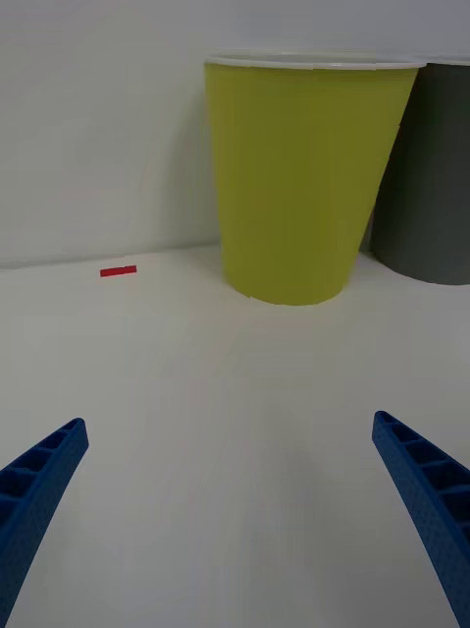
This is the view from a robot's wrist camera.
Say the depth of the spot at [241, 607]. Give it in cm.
19.8
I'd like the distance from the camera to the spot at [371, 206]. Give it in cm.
40.2
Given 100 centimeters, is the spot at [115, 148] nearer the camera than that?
yes
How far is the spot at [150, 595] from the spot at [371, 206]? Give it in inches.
14.9
